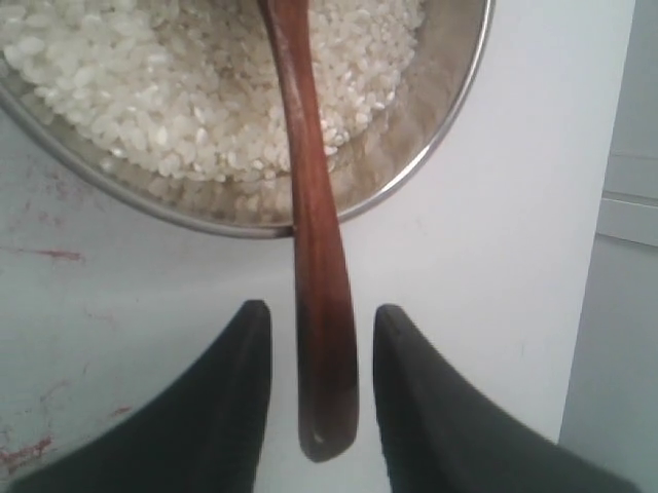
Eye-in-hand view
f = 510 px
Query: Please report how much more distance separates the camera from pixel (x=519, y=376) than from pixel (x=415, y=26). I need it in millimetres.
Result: 160
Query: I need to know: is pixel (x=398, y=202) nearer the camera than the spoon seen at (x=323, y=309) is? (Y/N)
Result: N
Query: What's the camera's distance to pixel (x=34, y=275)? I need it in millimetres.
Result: 149
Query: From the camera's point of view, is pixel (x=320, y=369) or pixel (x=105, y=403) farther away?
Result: pixel (x=105, y=403)
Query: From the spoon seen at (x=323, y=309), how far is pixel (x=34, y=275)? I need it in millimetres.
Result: 97
